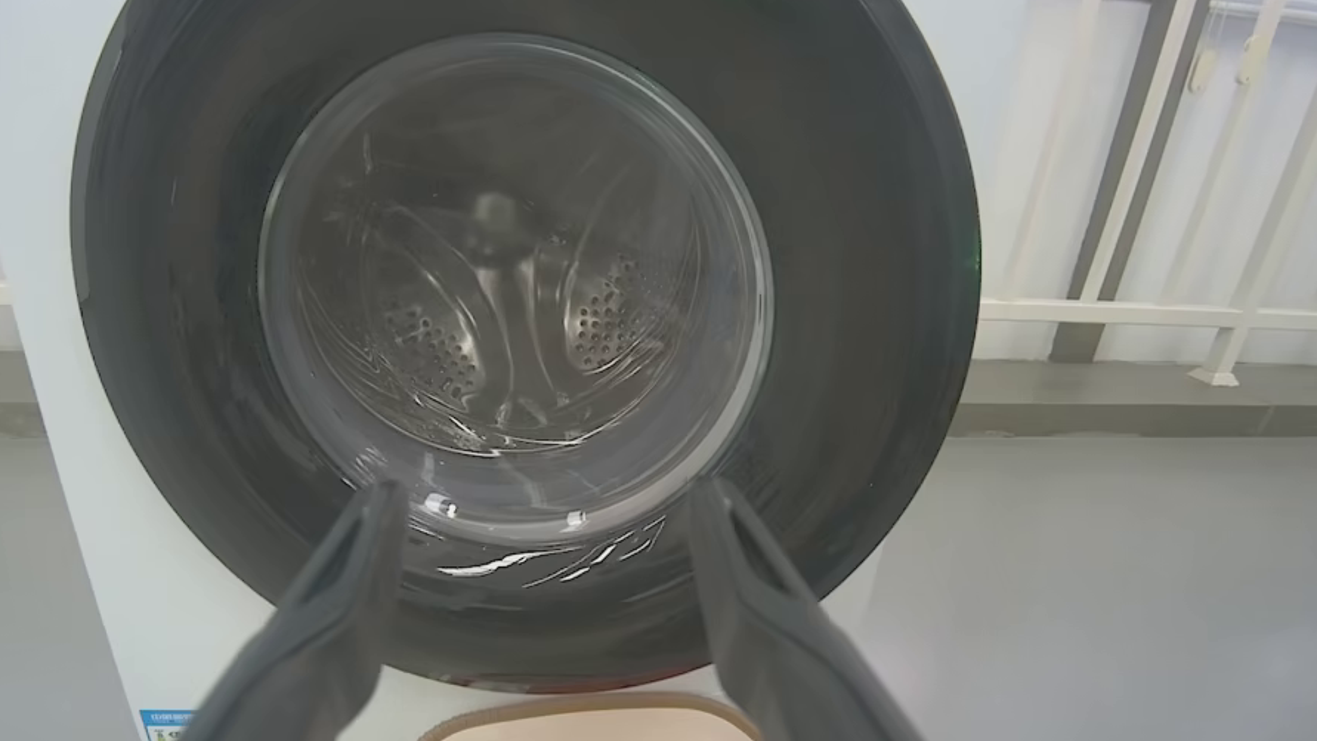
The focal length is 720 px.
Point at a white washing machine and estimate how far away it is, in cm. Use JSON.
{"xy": [482, 154], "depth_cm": 42.3}
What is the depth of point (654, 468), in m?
0.503
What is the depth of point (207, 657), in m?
0.544
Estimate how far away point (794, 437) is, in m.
0.458
